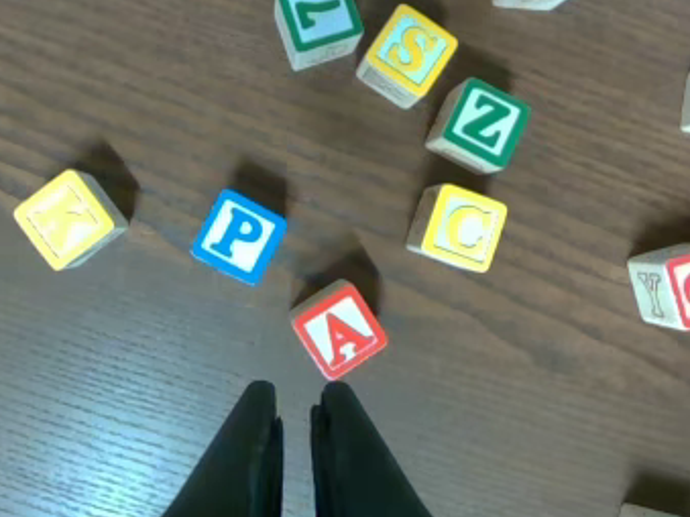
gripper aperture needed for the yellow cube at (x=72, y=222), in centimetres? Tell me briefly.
Edge to edge, the yellow cube at (x=72, y=222) spans 3.4 cm.
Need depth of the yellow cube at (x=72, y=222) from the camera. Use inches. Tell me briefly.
The depth of the yellow cube at (x=72, y=222) is 10.4 in.
